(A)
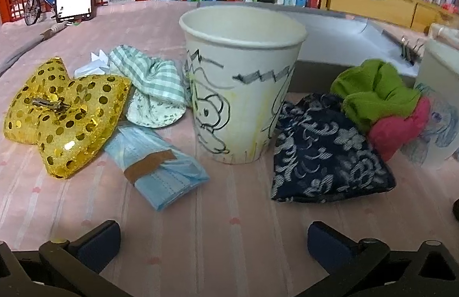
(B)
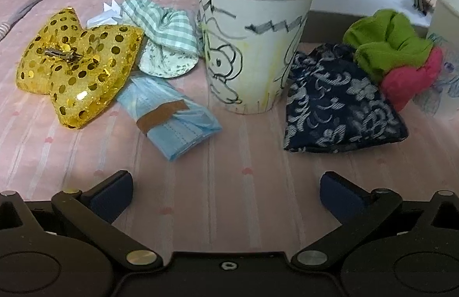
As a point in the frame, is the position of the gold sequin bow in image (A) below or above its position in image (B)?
below
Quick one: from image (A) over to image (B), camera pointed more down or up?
down
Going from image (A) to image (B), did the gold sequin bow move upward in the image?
yes
